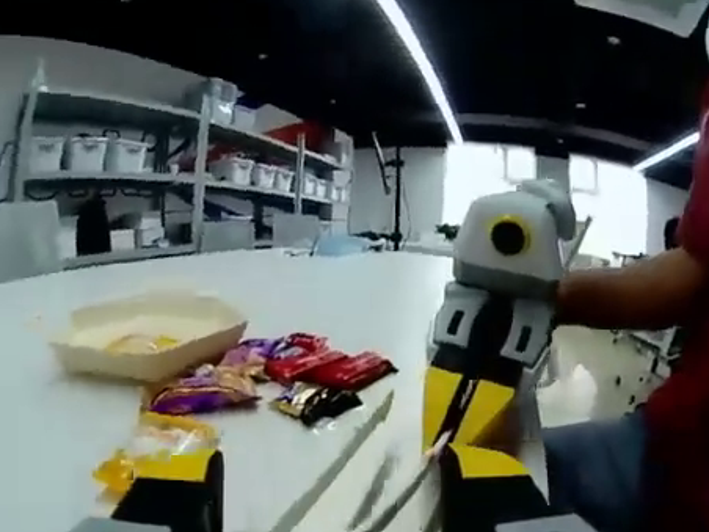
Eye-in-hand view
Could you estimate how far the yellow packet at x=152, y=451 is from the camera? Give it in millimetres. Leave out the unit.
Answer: 123
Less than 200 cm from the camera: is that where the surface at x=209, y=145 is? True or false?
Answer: false
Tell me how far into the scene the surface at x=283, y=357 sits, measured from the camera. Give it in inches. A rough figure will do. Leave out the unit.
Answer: 11
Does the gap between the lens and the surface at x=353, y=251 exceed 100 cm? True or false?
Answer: true
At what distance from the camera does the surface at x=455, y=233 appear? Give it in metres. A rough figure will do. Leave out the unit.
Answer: 3.98
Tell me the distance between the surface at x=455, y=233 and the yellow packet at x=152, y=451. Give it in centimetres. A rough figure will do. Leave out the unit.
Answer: 412
